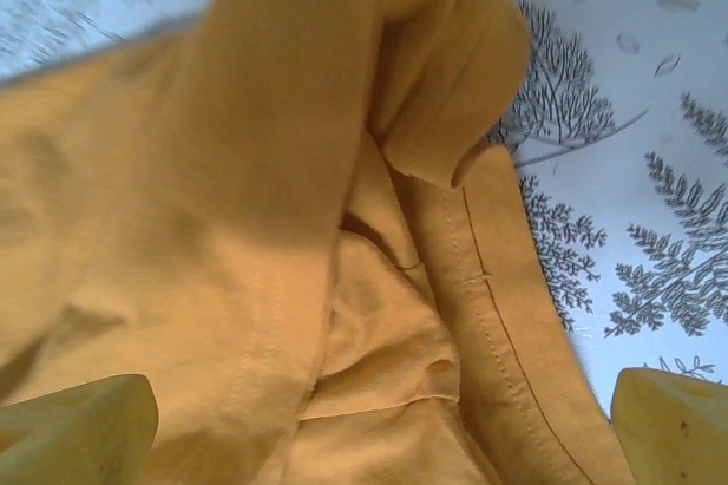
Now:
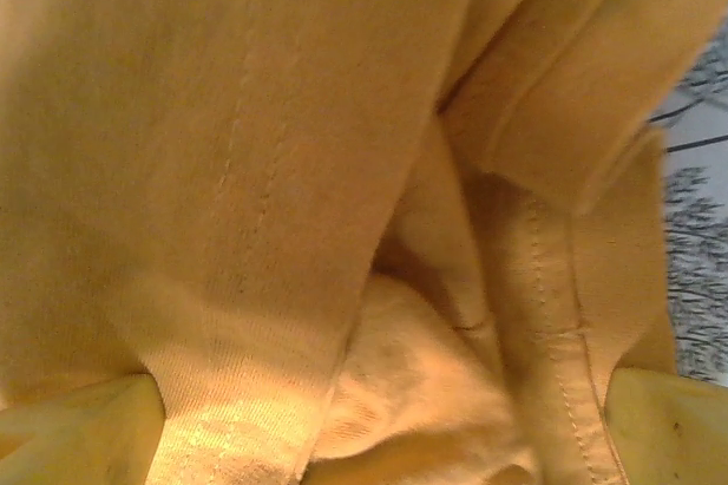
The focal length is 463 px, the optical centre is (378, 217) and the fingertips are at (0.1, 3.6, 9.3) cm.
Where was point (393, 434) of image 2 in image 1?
[369, 351]
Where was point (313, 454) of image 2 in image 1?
[320, 373]
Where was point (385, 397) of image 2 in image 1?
[360, 314]
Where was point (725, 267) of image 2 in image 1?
[559, 236]
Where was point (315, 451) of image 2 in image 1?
[322, 370]
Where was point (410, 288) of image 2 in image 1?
[367, 239]
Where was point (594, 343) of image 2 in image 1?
[494, 286]
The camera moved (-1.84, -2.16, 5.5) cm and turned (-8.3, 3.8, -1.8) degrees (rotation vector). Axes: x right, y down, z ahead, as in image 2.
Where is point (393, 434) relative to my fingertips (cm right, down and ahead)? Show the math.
In image 1: (369, 351)
Lens distortion: small
With the camera's turn undone = (369, 351) rotated by (8.3, -3.8, 1.8) degrees = (336, 280)
Shift in y = 280 − 434 = -154 px
Pixels from centre = 280 − 217 = 63 px
Depth = (focal length × move down − pixels from centre × move ahead) ÷ shift = (463 × (-2.16) − 63 × 5.5) ÷ (-154) = (-1000.08 − 346.5) ÷ (-154) = -1346.58 ÷ (-154) = 8.7 cm
Right of the camera = (x − centre x) × depth ÷ focal length = (393 − 378) × 8.7 ÷ 463 = 0.3 cm
Down from the camera = (y − centre y) × depth ÷ focal length = (434 − 217) × 8.7 ÷ 463 = 4.1 cm
Offset = (right, down, depth) − fingertips = (0.3, 4.1, 8.7) − (0.1, 3.6, 9.3) = (0.2, 0.5, -0.6) cm
Would the fingertips close on that exact spot? yes
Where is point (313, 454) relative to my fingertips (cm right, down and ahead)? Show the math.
In image 1: (320, 373)
Lens distortion: small
With the camera's turn undone = (320, 373) rotated by (8.3, -3.8, 1.8) degrees = (287, 300)
Shift in y = 300 − 454 = -154 px
Pixels from centre = 300 − 217 = 83 px
Depth = (focal length × move down − pixels from centre × move ahead) ÷ shift = (463 × (-2.16) − 83 × 5.5) ÷ (-154) = (-1000.08 − 456.5) ÷ (-154) = -1456.58 ÷ (-154) = 9.5 cm
Right of the camera = (x − centre x) × depth ÷ focal length = (313 − 378) × 9.5 ÷ 463 = -1.3 cm
Down from the camera = (y − centre y) × depth ÷ focal length = (454 − 217) × 9.5 ÷ 463 = 4.9 cm
Offset = (right, down, depth) − fingertips = (-1.3, 4.9, 9.5) − (0.1, 3.6, 9.3) = (-1.4, 1.3, 0.2) cm
Would the fingertips close on that exact spot? maybe
